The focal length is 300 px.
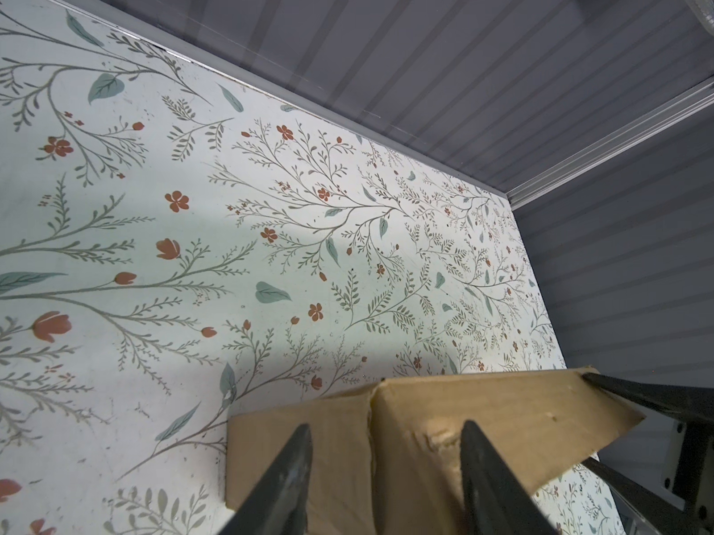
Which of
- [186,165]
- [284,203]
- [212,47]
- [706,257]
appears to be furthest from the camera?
[706,257]

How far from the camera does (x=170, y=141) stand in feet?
0.88

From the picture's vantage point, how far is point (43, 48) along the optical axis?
23.5cm

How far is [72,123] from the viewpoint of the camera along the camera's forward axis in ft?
0.76

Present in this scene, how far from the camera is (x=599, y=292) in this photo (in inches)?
25.30

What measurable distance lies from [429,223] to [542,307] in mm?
386

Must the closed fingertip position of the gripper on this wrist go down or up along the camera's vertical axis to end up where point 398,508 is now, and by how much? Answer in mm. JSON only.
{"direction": "down", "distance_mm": 19}

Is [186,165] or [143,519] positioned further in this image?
[186,165]

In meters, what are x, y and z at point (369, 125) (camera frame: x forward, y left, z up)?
(0.485, -0.022, 0.214)

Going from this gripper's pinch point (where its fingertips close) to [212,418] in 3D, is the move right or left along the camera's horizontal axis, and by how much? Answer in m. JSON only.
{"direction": "left", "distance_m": 0.107}

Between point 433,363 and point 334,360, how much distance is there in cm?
14.8

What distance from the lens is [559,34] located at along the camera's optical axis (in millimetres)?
384

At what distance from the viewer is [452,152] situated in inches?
23.14

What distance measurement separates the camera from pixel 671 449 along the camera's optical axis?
0.683ft

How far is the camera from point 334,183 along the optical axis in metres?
0.37

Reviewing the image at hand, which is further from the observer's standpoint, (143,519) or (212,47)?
(212,47)

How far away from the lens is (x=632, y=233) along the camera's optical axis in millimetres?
598

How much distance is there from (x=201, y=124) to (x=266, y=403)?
23.8 cm

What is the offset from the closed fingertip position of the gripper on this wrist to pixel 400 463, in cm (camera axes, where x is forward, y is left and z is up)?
(0.1, -0.6, -0.8)

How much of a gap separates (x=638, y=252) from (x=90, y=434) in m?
0.86

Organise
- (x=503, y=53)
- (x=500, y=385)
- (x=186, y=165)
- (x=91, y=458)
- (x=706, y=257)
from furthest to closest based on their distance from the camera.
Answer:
(x=706, y=257) > (x=503, y=53) > (x=186, y=165) > (x=91, y=458) > (x=500, y=385)

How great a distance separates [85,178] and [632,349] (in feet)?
2.92

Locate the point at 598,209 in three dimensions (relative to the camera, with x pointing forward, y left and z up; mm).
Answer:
(651, -566, 127)

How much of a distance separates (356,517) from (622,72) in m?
0.68

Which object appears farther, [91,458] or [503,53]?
[503,53]

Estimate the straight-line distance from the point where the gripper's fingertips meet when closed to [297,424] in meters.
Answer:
0.07

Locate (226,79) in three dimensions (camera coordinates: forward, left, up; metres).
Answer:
(0.325, 0.132, 0.182)
